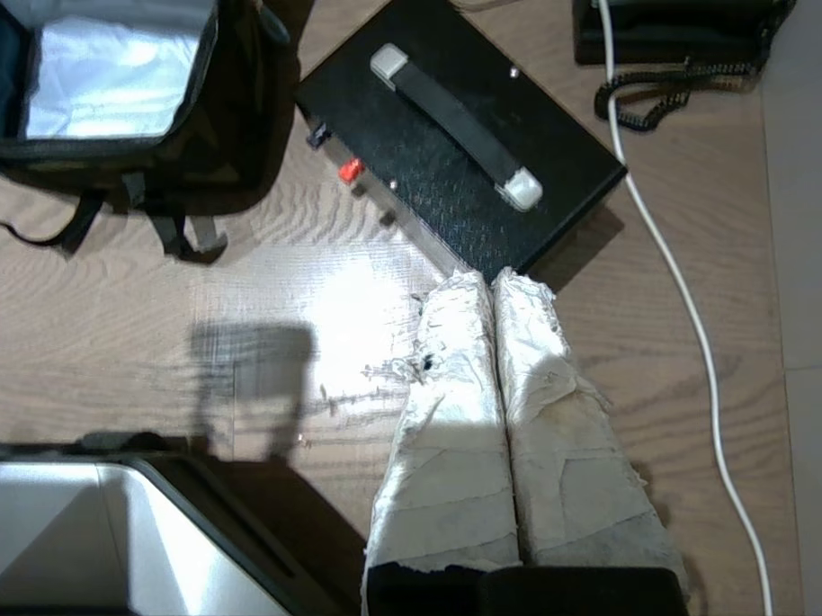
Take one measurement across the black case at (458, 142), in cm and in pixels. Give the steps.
Real size ≈ 27.1 cm
Edge pixels: (351, 36), (557, 241)
Apparent size = √((557 − 351)² + (241 − 36)²) = 291 px
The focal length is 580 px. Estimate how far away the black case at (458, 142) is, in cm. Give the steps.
Distance = focal length × real size ÷ apparent size = 580 × 27.1 ÷ 291 = 54.0 cm
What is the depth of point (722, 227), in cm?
64.5
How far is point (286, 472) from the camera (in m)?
0.638
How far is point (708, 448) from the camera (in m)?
0.622
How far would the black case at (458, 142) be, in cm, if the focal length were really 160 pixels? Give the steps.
Distance = focal length × real size ÷ apparent size = 160 × 27.1 ÷ 291 = 14.9 cm
